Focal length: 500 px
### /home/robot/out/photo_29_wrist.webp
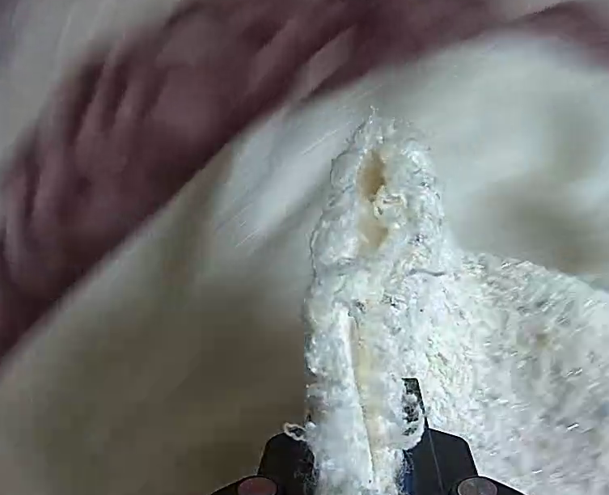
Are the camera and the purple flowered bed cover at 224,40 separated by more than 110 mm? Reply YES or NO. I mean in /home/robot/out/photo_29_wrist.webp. YES
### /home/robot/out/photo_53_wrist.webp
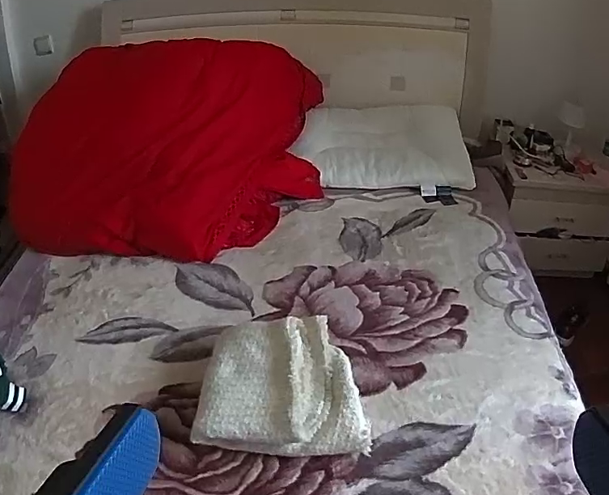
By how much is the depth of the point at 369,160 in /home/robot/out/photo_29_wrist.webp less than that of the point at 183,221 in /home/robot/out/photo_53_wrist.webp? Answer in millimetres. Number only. 1051
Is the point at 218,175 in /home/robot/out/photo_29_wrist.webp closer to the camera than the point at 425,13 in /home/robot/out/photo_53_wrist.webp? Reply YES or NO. YES
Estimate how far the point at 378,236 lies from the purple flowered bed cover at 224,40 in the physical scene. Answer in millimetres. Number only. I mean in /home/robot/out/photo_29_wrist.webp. 154
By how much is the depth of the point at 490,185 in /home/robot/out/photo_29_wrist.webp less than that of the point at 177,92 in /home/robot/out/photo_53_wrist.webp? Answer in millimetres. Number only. 1139
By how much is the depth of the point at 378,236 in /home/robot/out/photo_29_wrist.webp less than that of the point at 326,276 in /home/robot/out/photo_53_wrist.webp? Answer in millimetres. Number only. 1035
